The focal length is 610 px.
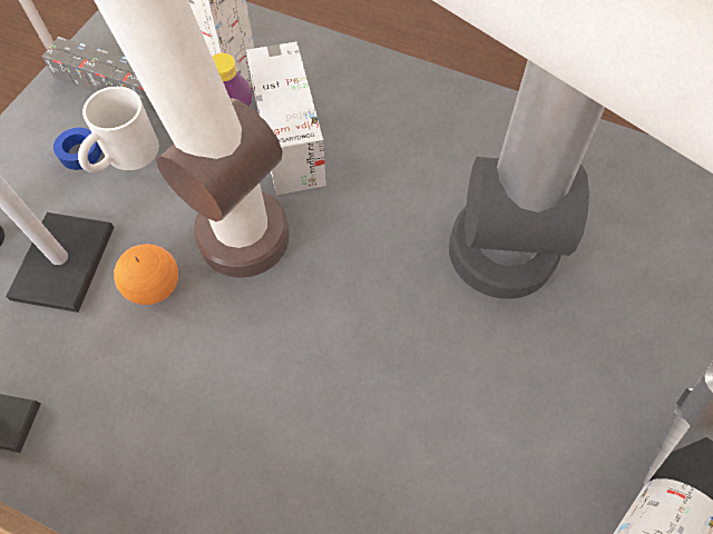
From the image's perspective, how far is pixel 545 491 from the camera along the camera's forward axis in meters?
0.607

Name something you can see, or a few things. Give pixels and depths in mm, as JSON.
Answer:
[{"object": "mug", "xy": [124, 140], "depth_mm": 729}, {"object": "box", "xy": [289, 116], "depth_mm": 704}]

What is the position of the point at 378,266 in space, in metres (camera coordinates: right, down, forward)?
(0.026, -0.001, 0.720)

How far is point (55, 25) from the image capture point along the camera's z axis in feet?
6.325

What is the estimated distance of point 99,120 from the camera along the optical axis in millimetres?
760

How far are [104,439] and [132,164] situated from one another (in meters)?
0.340

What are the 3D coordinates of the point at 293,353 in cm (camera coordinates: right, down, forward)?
(-6.9, 9.5, 66.9)

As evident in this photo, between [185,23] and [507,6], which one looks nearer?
[507,6]

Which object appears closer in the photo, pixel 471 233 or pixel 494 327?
pixel 471 233

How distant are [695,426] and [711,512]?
0.109 m

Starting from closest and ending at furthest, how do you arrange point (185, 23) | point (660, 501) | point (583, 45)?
point (583, 45)
point (185, 23)
point (660, 501)

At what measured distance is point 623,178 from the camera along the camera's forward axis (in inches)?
30.81

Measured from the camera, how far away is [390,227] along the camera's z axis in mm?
744

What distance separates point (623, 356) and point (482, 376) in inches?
6.27

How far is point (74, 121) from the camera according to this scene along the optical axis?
813 mm

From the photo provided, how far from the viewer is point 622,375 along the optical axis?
0.662 m

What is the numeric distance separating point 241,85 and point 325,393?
0.360m

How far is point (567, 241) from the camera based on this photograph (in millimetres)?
608
